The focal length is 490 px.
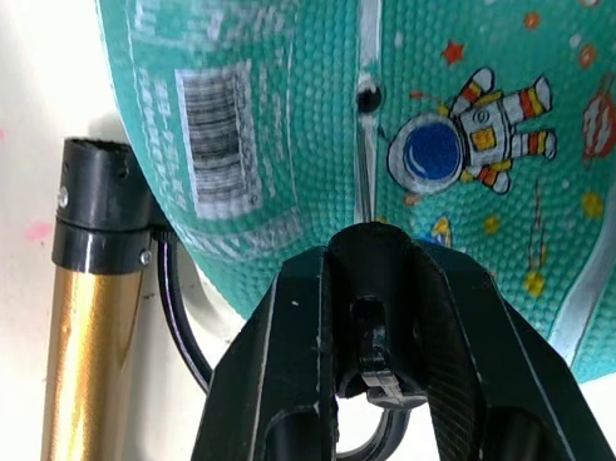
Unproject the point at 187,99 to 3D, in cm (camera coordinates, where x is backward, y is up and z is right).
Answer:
(-9.7, 2.6, -2.4)

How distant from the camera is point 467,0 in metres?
0.10

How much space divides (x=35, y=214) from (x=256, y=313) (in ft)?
0.44

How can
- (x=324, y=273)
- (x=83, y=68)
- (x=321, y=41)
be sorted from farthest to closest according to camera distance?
1. (x=83, y=68)
2. (x=321, y=41)
3. (x=324, y=273)

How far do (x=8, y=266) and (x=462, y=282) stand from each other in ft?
0.54

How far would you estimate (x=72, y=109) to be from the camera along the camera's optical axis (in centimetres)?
16.6

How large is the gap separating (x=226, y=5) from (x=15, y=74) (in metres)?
0.10

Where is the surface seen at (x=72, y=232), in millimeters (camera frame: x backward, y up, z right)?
(-152, -1, -73)

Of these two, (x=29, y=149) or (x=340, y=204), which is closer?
(x=340, y=204)

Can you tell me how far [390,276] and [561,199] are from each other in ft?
0.15

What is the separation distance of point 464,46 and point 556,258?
5.1 cm

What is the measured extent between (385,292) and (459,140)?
5.1cm

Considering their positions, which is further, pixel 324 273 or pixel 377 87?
pixel 377 87

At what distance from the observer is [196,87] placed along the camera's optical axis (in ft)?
0.32

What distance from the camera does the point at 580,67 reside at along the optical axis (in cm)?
9.6

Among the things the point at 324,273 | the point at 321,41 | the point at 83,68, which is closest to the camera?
the point at 324,273

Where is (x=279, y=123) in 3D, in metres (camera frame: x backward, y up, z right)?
(-0.111, 0.024, -0.006)

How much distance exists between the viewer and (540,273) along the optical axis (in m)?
0.11

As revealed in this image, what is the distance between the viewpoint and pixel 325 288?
0.264ft

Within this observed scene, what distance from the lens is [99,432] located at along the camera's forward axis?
0.571 ft

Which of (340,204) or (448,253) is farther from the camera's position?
(340,204)

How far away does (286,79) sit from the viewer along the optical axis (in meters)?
0.11

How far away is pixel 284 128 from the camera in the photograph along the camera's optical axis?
11.2 centimetres
